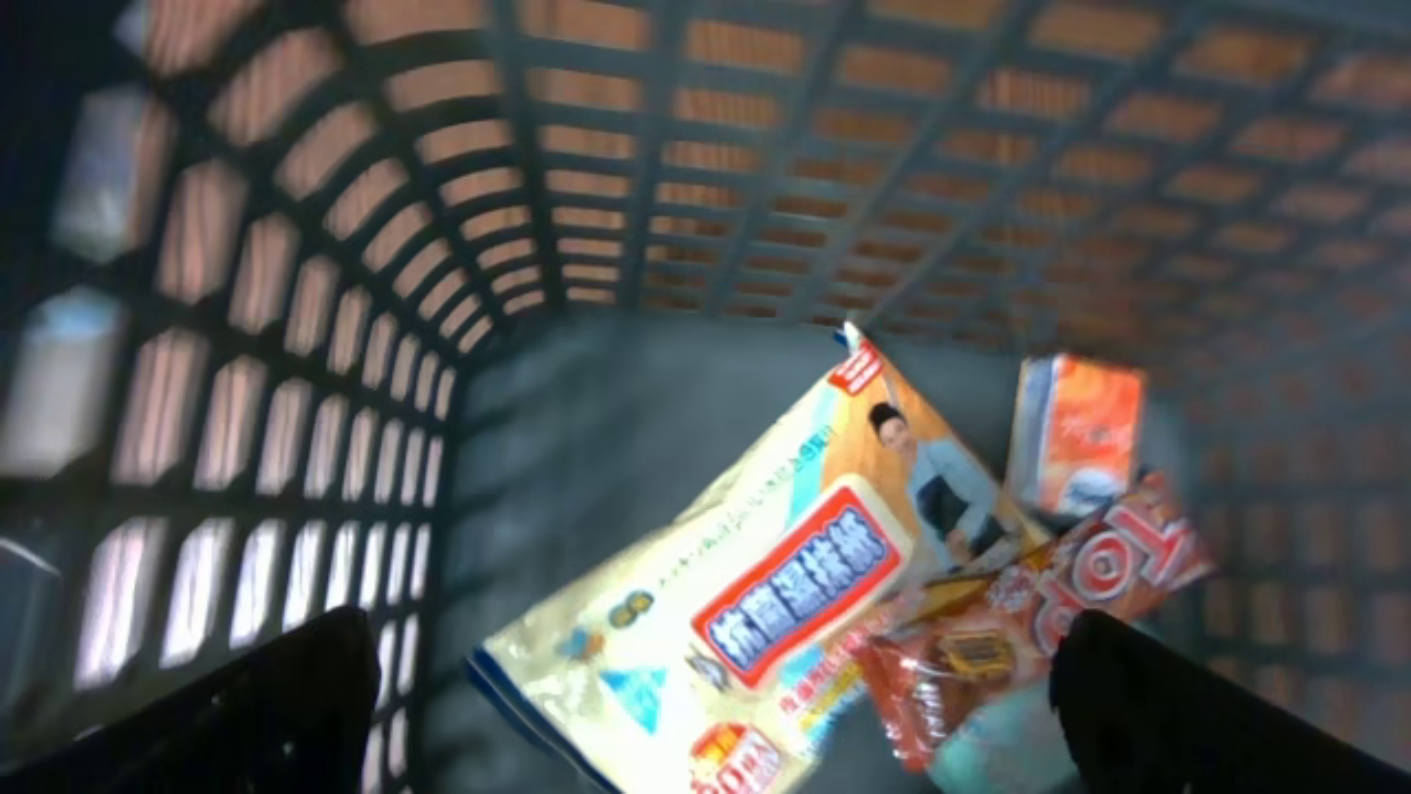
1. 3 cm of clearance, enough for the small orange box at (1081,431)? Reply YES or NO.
NO
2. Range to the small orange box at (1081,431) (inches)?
13.2 in
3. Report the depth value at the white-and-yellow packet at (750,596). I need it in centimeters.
28.1 cm
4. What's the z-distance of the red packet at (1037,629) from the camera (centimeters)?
30.7 cm
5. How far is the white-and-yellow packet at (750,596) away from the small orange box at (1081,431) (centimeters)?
17.9 cm
